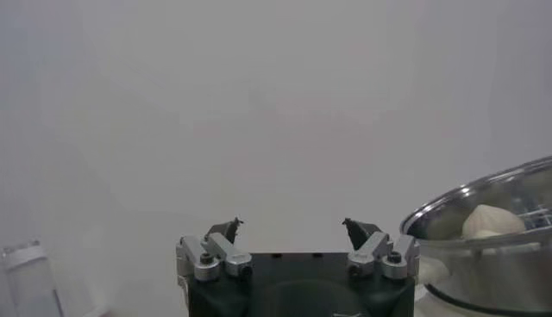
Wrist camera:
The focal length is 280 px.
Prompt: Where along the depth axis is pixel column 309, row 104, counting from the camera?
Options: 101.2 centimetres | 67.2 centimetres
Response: 67.2 centimetres

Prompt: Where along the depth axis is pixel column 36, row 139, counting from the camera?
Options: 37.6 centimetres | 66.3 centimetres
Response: 66.3 centimetres

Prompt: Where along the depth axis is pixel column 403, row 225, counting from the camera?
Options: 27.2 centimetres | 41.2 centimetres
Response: 41.2 centimetres

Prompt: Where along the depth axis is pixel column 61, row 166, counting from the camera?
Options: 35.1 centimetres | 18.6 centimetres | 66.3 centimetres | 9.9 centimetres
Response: 66.3 centimetres

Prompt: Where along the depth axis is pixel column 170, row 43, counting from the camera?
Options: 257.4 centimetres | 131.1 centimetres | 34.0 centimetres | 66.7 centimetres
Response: 66.7 centimetres

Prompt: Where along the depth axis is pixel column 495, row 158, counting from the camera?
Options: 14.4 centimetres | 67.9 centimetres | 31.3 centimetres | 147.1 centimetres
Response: 67.9 centimetres

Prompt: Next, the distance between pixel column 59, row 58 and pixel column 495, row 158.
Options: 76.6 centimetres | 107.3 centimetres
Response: 107.3 centimetres

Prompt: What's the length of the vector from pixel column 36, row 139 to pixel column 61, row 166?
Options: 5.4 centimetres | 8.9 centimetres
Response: 8.9 centimetres

